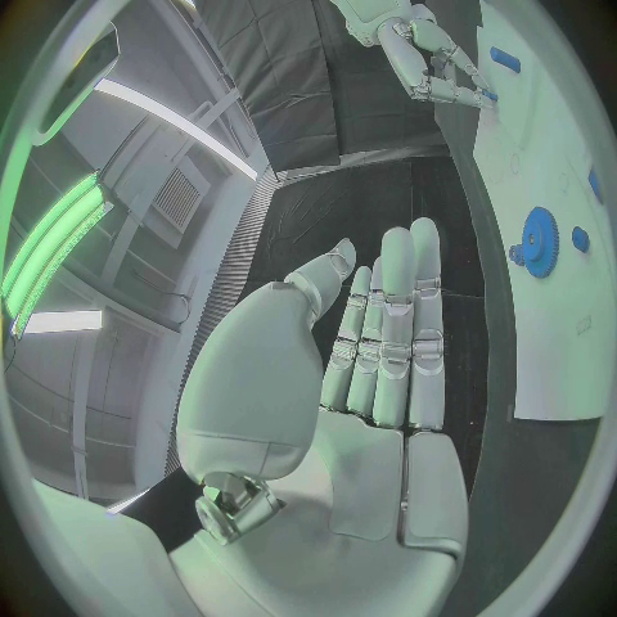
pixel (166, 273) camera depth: 148.2cm
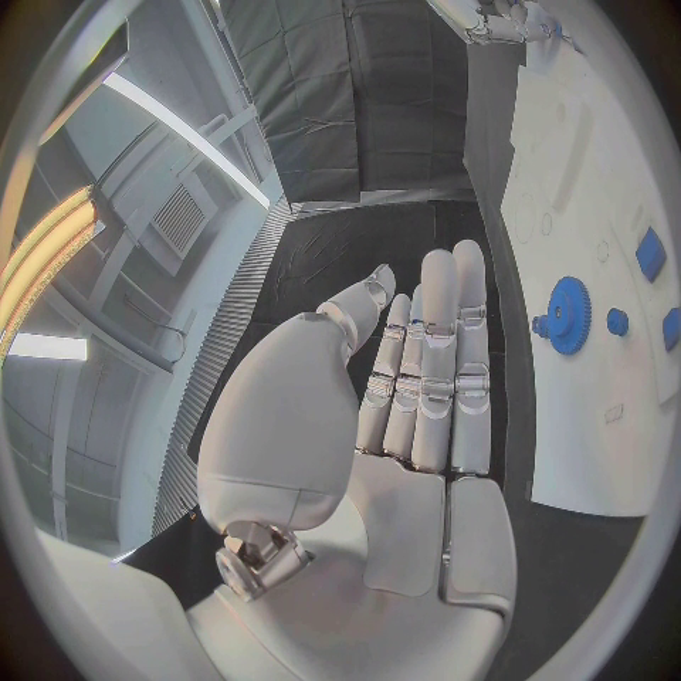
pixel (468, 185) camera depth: 84.1cm
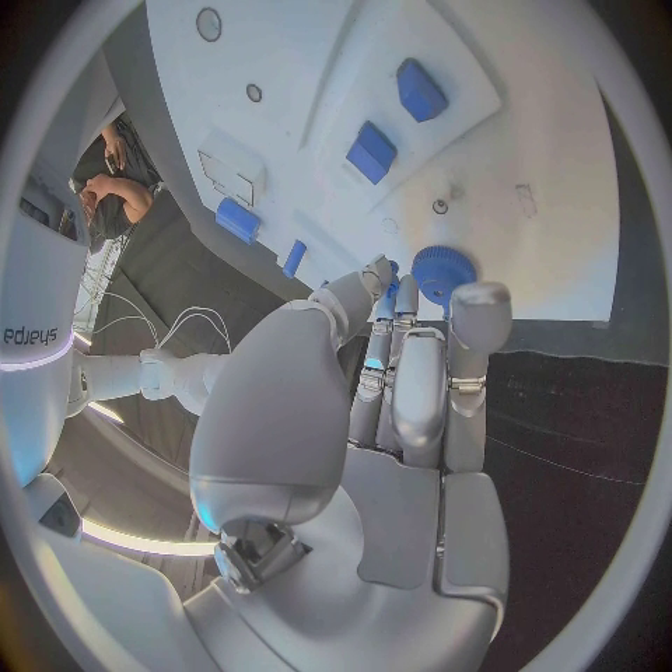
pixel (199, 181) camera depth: 20.9cm
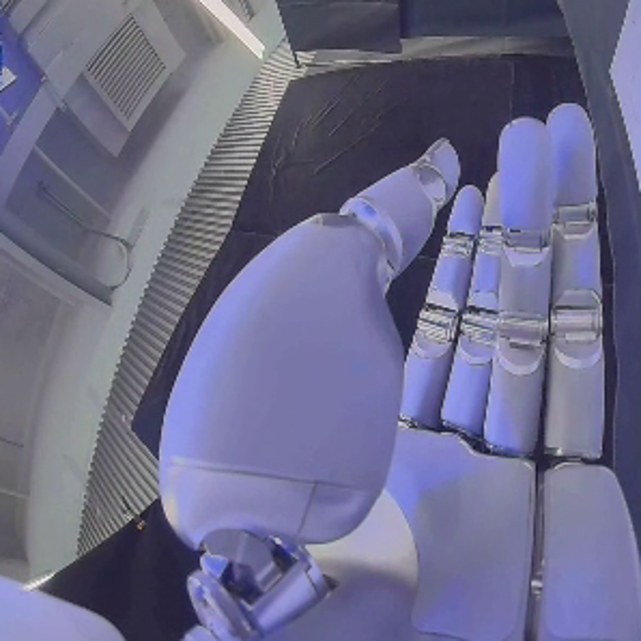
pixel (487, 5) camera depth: 68.2cm
